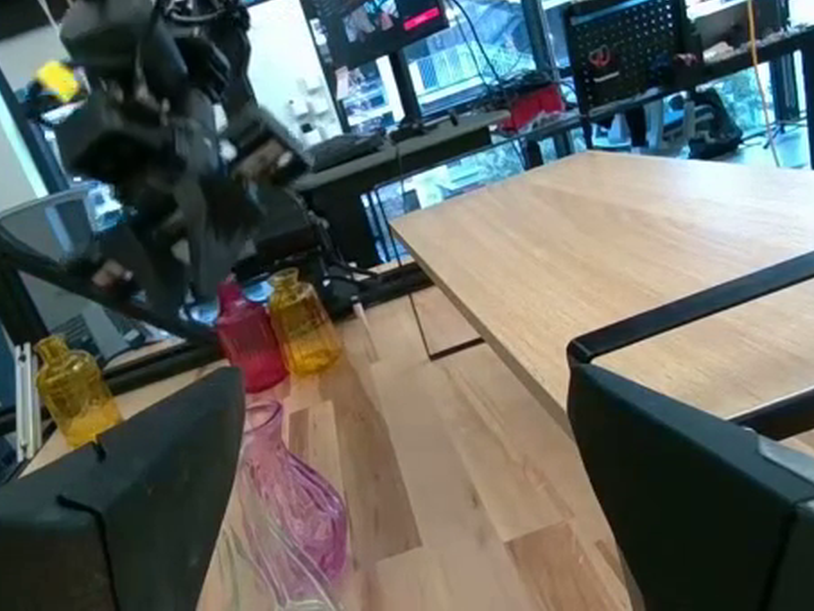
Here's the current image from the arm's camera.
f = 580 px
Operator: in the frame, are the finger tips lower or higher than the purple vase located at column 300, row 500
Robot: higher
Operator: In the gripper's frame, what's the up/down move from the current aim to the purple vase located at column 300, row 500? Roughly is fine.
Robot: 21 cm down
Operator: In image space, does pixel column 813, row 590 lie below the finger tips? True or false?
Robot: true
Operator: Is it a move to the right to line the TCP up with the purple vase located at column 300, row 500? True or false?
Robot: false
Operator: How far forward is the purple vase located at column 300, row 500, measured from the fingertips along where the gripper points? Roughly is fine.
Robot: 21 cm
